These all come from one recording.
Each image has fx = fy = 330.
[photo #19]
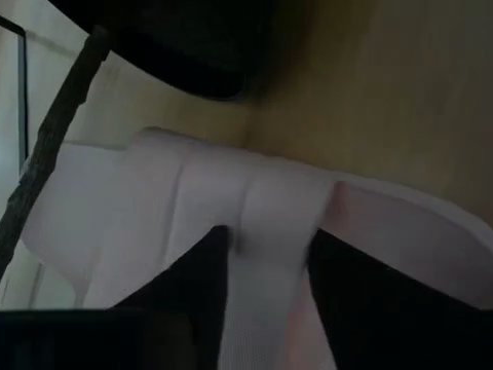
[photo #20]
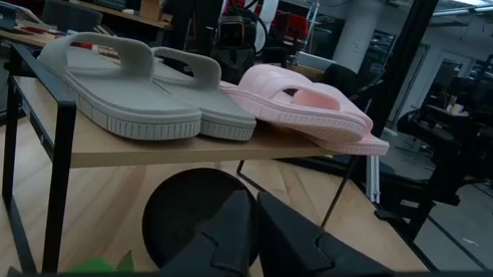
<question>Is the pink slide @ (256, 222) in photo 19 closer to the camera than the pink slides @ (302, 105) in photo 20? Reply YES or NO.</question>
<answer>YES</answer>
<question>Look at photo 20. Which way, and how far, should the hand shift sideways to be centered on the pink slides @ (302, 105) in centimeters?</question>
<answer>7 right</answer>
